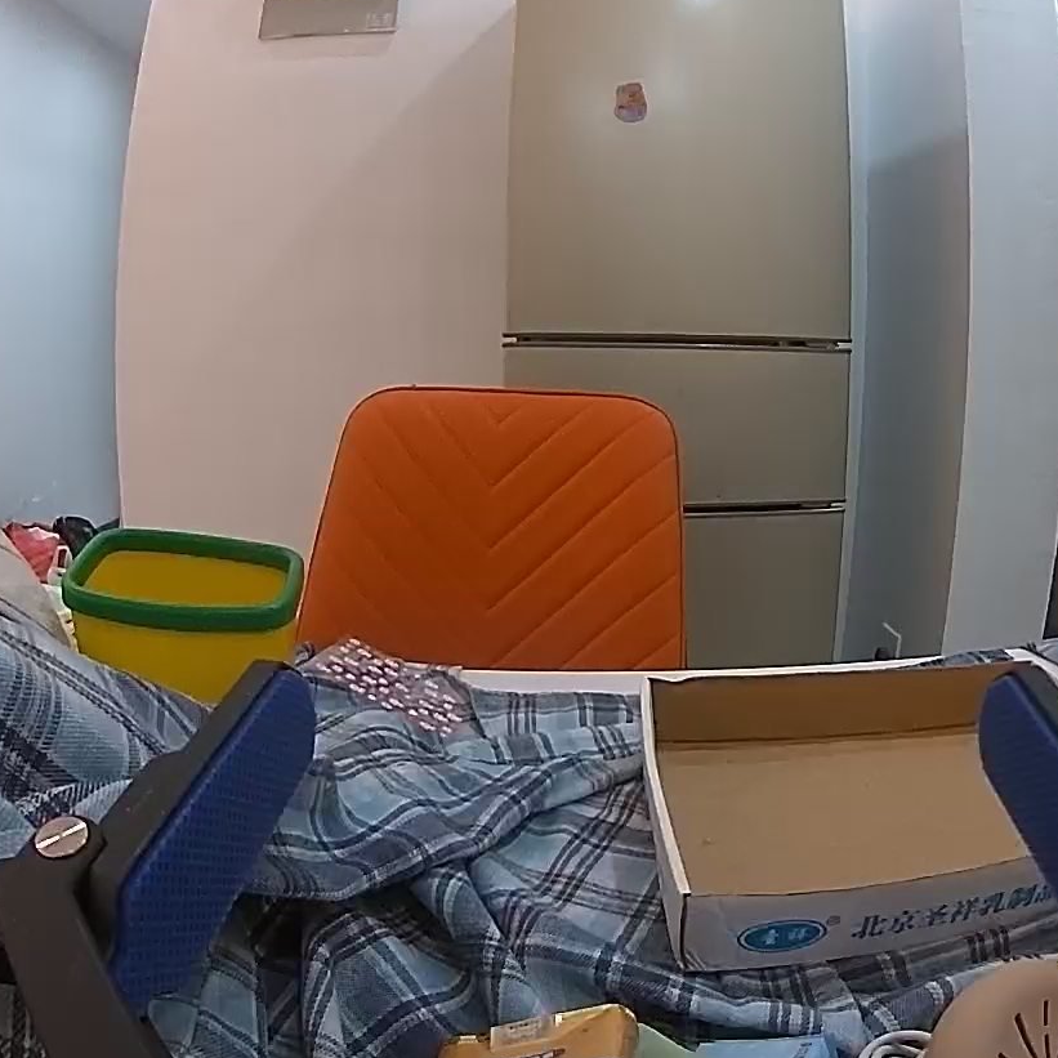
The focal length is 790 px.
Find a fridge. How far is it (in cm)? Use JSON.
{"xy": [677, 116], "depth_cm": 108.8}
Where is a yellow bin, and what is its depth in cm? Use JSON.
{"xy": [182, 611], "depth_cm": 34.3}
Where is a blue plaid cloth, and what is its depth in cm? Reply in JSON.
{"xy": [468, 878], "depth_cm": 26.3}
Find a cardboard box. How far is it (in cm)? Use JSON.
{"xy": [826, 815], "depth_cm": 34.0}
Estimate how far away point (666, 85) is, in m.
1.081
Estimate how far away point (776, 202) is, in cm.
112.2
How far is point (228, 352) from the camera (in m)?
1.516
